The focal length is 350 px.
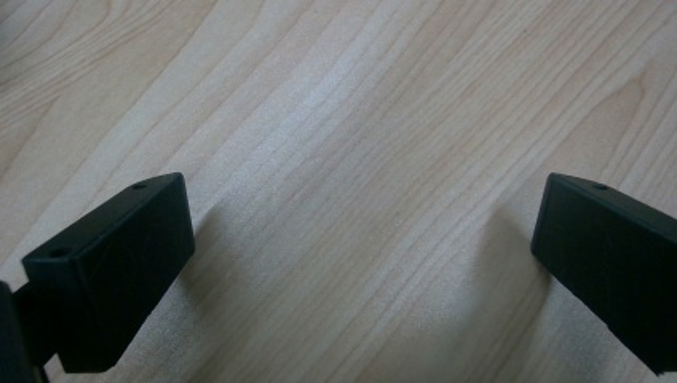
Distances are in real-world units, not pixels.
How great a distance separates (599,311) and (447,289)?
33mm

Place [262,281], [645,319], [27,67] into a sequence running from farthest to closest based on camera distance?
[27,67]
[262,281]
[645,319]

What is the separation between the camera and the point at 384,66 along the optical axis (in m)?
0.115

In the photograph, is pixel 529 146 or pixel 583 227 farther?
pixel 529 146

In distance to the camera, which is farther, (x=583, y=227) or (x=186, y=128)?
(x=186, y=128)

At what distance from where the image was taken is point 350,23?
0.121 metres

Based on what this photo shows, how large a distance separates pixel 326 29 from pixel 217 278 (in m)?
0.089

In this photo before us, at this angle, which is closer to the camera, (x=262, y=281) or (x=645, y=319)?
(x=645, y=319)

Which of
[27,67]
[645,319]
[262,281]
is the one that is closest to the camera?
[645,319]

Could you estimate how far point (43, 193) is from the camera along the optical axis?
99 millimetres

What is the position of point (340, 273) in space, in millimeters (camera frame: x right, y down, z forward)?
(1, 22, 93)

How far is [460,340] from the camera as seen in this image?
8.8 centimetres

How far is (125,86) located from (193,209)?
0.050 meters

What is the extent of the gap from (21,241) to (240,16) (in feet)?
0.314

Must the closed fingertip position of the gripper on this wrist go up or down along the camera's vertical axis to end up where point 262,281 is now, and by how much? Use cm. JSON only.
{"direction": "down", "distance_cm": 1.8}

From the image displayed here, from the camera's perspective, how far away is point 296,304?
90mm

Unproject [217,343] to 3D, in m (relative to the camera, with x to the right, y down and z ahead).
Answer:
(-0.030, 0.039, 0.087)

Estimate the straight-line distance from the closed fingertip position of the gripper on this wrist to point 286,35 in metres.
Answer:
0.067

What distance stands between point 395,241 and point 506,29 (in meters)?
0.088

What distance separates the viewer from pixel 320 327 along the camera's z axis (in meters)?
0.089

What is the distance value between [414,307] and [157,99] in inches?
3.93

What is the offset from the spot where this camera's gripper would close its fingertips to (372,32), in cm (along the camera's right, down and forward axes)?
(0.2, -6.2, 0.8)

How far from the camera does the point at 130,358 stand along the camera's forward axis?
8.6cm

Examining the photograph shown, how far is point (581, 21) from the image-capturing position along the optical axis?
0.408ft

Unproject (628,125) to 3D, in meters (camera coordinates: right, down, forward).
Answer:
(0.093, -0.021, 0.109)

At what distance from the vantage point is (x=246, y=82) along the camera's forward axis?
0.112 meters

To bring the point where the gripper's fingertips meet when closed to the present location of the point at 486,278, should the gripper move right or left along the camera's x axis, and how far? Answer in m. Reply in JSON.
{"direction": "right", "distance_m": 0.030}
